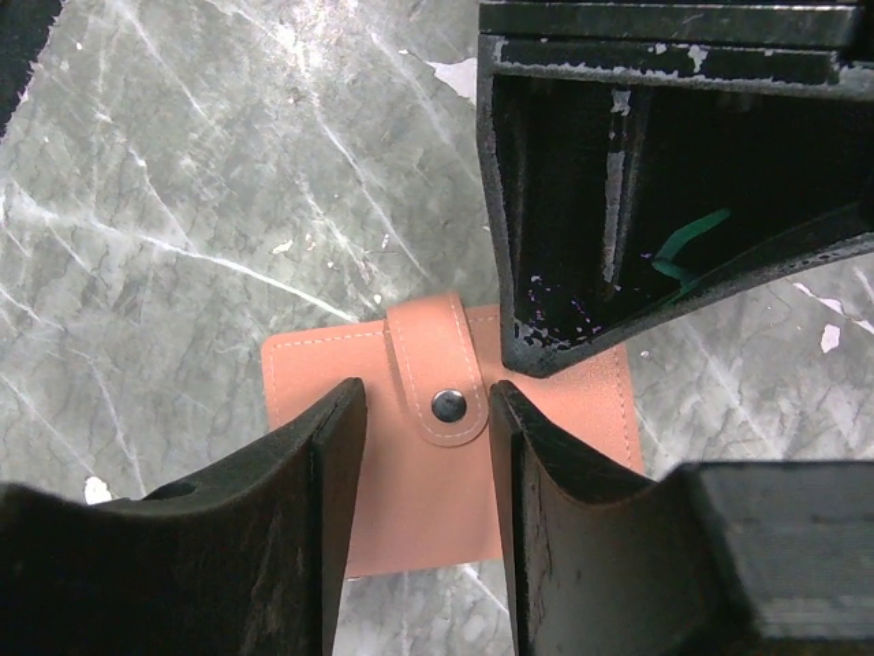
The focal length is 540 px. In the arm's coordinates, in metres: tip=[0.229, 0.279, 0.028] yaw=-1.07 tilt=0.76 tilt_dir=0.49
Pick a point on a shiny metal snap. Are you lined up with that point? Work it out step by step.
Shiny metal snap: at (451, 403)
Going straight down, the gripper lands at: (436, 384)
Offset right in the picture: about 0.004 m
Offset up in the picture: about -0.005 m
Picture right, in the arm's axes = (cos(yaw), sin(yaw)) = (cos(-1.07), sin(-1.07)) = (0.480, -0.877)
Picture up, in the arm's axes = (-sin(yaw), cos(yaw)) = (0.877, 0.480)
Move = offset right * picture right + offset up * picture up = 0.004 * (0.480, -0.877) + (-0.005) * (0.877, 0.480) = (-0.002, -0.006) m
Target = tip + move = (0.229, 0.279) + (-0.002, -0.006) = (0.227, 0.273) m
Distance to move = sqrt((-0.002)^2 + (-0.006)^2) = 0.006 m
Lined up (within 0.02 m)? 0.006 < 0.02, so yes
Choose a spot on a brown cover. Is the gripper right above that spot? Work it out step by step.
Brown cover: at (426, 513)
Going straight down, the gripper lands at: (436, 384)
Offset right in the picture: about -0.003 m
Offset up in the picture: about -0.038 m
Picture right, in the arm's axes = (cos(yaw), sin(yaw)) = (cos(-1.07), sin(-1.07)) = (0.480, -0.877)
Picture up, in the arm's axes = (-sin(yaw), cos(yaw)) = (0.877, 0.480)
Move = offset right * picture right + offset up * picture up = -0.003 * (0.480, -0.877) + (-0.038) * (0.877, 0.480) = (-0.035, -0.016) m
Target = tip + move = (0.229, 0.279) + (-0.035, -0.016) = (0.194, 0.263) m
Distance to move = sqrt((-0.035)^2 + (-0.016)^2) = 0.038 m
Lined up (within 0.02 m)? 0.038 >= 0.02, so no
